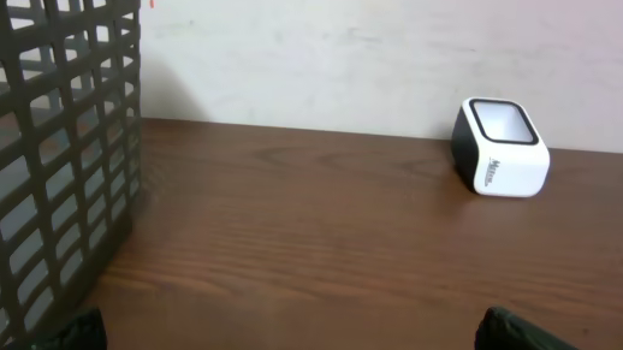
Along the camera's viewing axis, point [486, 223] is 446 mm out.
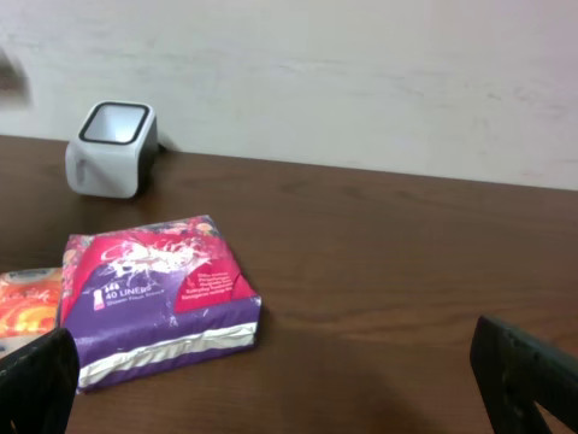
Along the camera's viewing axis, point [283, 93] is 560 mm out.
